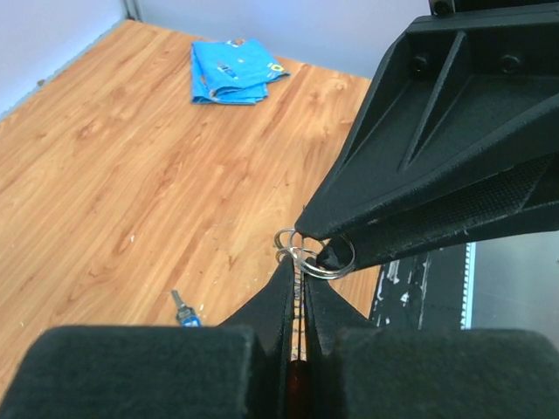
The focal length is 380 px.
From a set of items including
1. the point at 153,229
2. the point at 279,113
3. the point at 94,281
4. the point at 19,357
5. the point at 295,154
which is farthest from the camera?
the point at 279,113

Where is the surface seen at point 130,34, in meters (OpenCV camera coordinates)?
(-0.338, -0.399, 0.877)

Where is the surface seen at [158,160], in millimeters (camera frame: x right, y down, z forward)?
(-204, -83, 650)

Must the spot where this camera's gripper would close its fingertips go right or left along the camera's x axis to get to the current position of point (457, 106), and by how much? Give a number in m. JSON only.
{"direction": "right", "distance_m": 0.046}

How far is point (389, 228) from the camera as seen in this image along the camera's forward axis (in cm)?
12.1

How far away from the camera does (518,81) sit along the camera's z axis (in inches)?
4.18

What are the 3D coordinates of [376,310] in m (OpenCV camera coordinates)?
(0.130, 0.136, 0.499)

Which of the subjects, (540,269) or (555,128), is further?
(540,269)

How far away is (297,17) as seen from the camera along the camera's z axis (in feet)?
2.668

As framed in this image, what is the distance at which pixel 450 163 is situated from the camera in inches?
3.76

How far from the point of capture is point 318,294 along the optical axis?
0.327 ft

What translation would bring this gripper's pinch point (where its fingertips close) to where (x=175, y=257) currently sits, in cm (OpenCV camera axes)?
(-15.3, 4.9, 39.1)

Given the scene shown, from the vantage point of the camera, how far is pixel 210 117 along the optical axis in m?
0.717

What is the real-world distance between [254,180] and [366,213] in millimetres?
530

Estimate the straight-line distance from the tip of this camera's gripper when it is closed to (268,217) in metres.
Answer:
0.435

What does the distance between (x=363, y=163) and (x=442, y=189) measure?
0.026 meters

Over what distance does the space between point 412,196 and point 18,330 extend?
539mm

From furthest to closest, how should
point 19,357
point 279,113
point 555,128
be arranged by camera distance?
point 279,113
point 19,357
point 555,128

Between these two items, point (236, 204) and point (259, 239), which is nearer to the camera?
point (259, 239)

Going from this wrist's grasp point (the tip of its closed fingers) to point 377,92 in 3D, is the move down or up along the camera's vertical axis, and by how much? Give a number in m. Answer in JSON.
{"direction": "up", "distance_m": 0.059}

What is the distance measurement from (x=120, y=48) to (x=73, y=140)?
11.35 inches

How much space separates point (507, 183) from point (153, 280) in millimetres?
485

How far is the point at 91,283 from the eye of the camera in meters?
0.515

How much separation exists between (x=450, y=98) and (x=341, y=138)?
592 millimetres

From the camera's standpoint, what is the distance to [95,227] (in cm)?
56.7

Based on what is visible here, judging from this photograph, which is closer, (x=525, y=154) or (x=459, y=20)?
(x=525, y=154)

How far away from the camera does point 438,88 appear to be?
10.8cm
